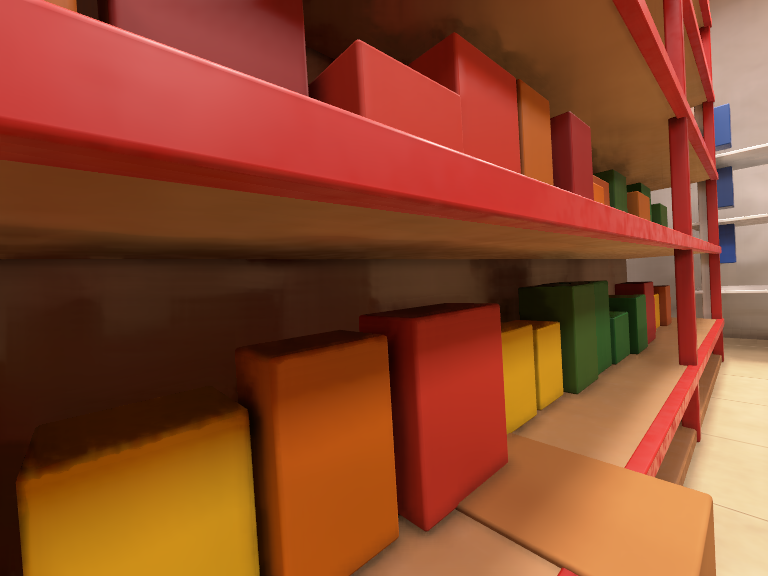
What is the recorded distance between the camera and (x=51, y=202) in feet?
0.79

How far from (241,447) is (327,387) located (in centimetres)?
13.6

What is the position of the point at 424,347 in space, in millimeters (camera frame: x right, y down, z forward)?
(72, 106, 599)

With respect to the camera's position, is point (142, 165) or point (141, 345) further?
point (141, 345)

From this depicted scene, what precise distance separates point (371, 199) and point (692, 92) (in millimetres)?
3441

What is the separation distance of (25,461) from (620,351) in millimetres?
1961

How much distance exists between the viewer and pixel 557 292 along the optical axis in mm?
1241

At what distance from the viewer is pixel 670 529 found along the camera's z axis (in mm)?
558

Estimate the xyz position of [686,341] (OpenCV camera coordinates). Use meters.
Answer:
(1.333, 0.236, 1.476)

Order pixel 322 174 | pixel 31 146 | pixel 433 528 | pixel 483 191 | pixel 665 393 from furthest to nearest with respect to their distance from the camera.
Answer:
pixel 665 393 → pixel 433 528 → pixel 483 191 → pixel 322 174 → pixel 31 146

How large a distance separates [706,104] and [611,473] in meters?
3.29

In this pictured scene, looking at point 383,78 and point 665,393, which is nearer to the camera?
point 383,78

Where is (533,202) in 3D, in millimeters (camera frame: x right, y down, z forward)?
(173, -99, 388)

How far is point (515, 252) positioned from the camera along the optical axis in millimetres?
1129

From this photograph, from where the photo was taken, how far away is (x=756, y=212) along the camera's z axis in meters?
3.25

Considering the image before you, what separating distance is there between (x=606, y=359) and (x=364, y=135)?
5.493 ft

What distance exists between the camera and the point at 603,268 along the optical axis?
104.19 inches

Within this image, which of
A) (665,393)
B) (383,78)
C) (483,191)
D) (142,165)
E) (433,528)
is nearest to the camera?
(142,165)

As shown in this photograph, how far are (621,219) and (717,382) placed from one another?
2.43 m

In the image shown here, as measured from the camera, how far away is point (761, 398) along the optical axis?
1897 millimetres

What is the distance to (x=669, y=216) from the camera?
3.73m

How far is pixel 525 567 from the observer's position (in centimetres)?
51.6

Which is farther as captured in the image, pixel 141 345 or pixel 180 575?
pixel 141 345
